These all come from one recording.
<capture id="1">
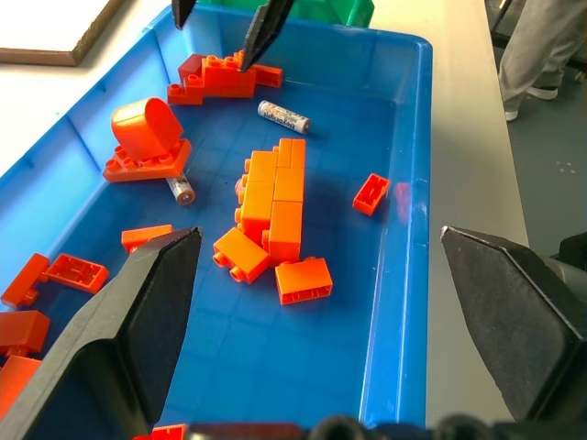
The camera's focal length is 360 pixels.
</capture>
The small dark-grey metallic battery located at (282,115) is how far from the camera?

Roughly 0.295 metres.

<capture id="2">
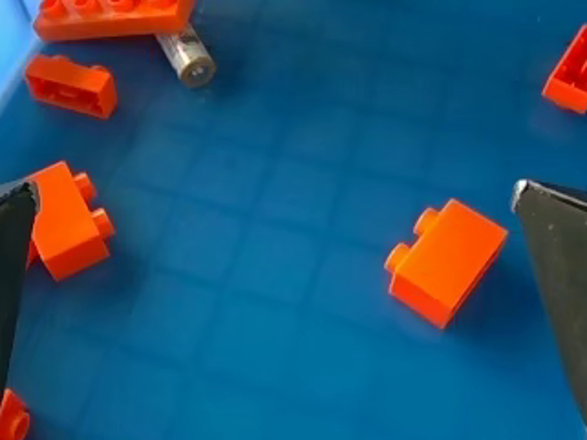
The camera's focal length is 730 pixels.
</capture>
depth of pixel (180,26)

Roughly 0.240 metres.

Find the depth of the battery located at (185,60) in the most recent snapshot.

Roughly 0.239 metres.

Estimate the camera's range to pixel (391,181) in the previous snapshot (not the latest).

Roughly 0.263 metres.

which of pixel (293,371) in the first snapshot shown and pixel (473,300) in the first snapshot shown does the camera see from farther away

Pixel (293,371) in the first snapshot shown.

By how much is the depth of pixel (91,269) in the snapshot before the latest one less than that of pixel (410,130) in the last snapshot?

0.032 metres.

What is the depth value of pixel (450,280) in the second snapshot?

Roughly 0.199 metres.

